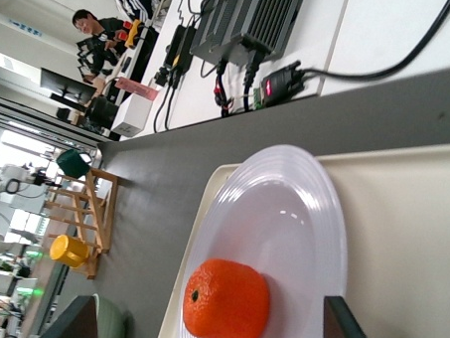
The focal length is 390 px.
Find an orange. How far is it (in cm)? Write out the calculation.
Pixel: (226, 301)
Edge pixels: (185, 293), (269, 310)
Size in the image = √((269 − 185)² + (310 − 293)²) = 86 px
Real size ≈ 6.9 cm
Distance = focal length × real size ÷ size in the image = 390 × 6.9 ÷ 86 = 31.3 cm
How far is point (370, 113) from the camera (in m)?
0.295
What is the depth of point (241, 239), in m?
0.382
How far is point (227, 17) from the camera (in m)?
0.523
